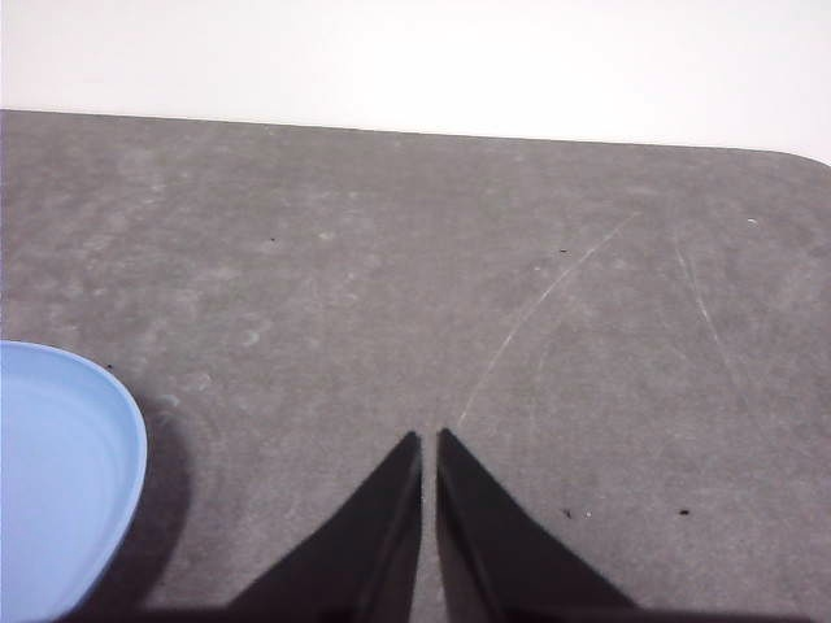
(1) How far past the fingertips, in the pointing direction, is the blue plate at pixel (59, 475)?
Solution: 0.102m from the fingertips.
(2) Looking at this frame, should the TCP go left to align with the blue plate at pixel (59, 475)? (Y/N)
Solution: Y
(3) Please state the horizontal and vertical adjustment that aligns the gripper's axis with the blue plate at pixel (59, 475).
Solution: Move 0.155m left and 0.083m down.
